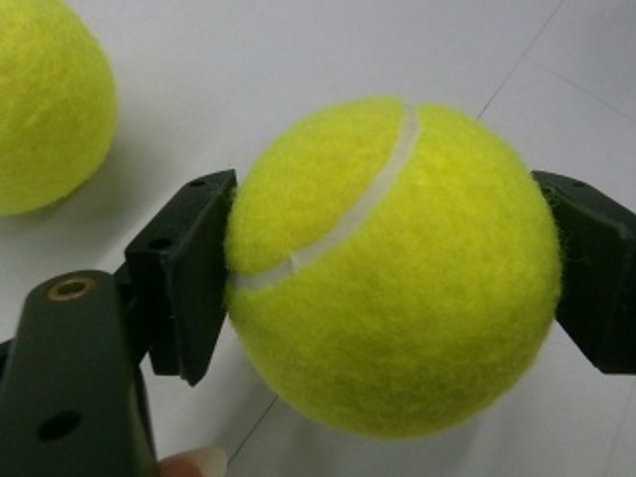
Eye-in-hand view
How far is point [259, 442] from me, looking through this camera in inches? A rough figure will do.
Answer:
The camera is 5 in from point [259, 442].
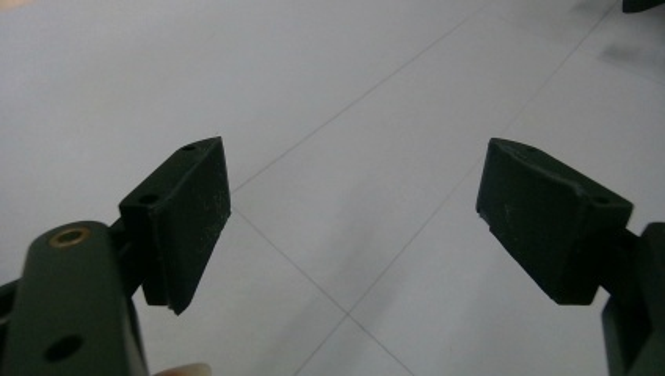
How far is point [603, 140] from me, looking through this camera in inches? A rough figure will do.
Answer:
The camera is 9 in from point [603, 140].
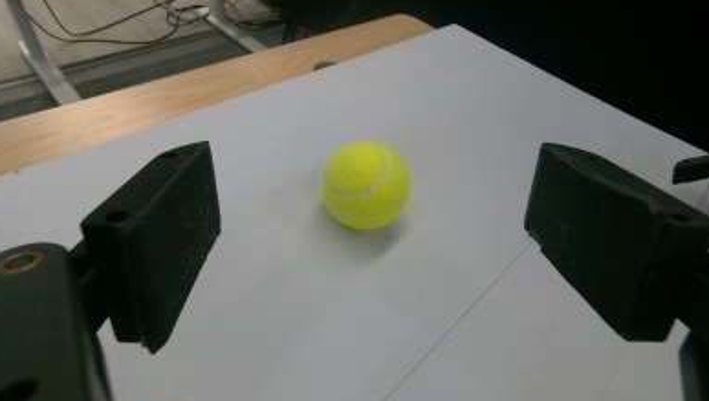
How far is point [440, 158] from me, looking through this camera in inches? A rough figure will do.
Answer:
The camera is 15 in from point [440, 158].
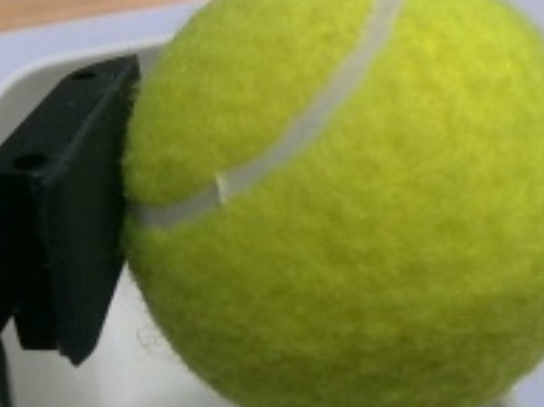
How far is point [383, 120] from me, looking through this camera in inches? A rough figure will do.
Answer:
The camera is 3 in from point [383, 120].
